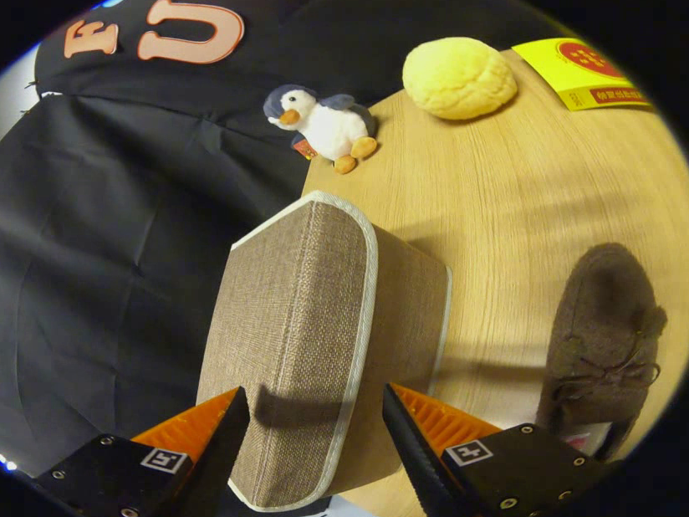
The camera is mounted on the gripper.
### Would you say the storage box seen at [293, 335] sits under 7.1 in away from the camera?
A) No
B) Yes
B

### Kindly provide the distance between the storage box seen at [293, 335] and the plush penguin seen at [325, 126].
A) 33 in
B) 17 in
B

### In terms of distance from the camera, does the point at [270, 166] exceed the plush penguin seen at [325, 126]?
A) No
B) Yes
B

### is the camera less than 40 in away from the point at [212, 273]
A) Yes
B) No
A

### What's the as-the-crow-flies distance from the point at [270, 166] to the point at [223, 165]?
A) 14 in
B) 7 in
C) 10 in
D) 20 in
B

